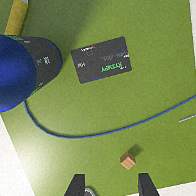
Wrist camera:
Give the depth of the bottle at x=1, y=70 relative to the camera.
152 millimeters.

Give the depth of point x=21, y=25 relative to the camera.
291 millimeters.

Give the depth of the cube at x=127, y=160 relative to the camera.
335 millimeters.

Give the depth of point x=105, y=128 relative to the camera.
340 millimeters.

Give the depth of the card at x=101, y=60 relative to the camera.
308 millimeters.

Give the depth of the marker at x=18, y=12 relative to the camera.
278 millimeters.

